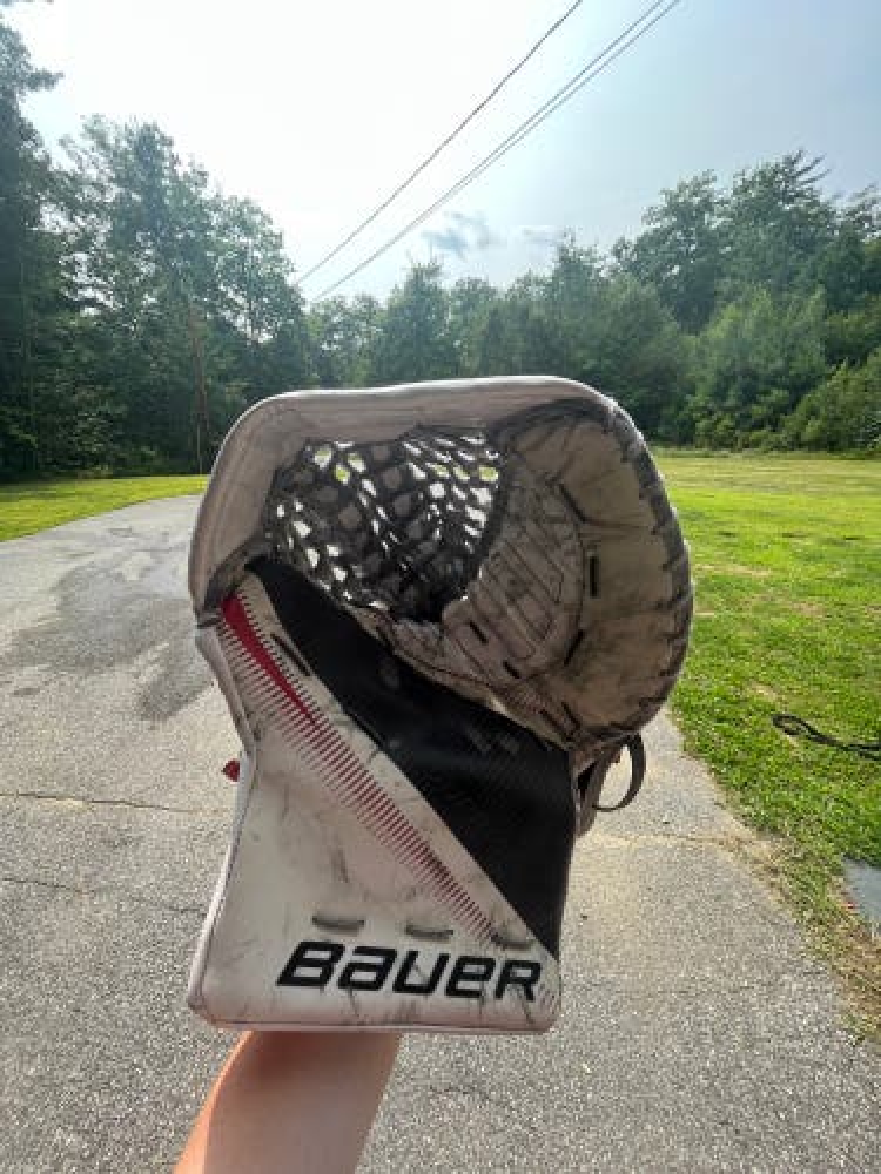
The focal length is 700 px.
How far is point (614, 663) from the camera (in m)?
0.50
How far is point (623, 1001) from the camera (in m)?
0.68
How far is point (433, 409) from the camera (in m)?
0.37
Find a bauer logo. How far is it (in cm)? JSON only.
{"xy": [407, 973], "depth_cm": 38.0}
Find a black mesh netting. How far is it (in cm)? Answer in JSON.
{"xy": [388, 517], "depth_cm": 53.0}
